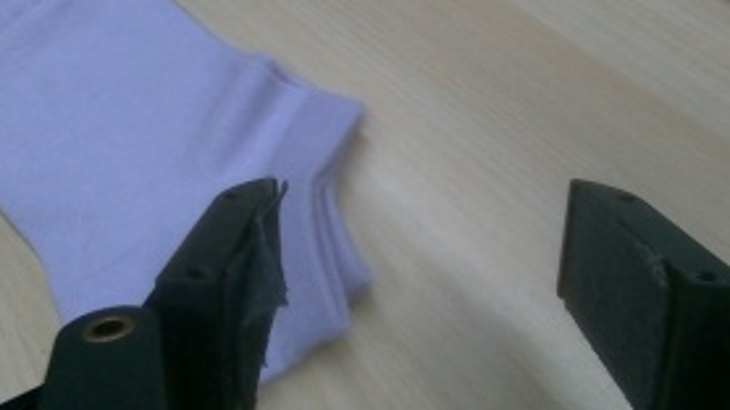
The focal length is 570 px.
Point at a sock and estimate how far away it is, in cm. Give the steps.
Pixel: (108, 114)
Edges: (60, 314), (222, 40)
Size in the image = sqrt((222 - 60)^2 + (314 - 40)^2) = 318 px
Physical size: about 9.6 cm
Depth = focal length * physical size / size in the image = 570 * 9.6 / 318 = 17.2 cm
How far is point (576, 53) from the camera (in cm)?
17.4
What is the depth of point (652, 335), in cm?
7.3
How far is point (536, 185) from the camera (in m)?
0.154
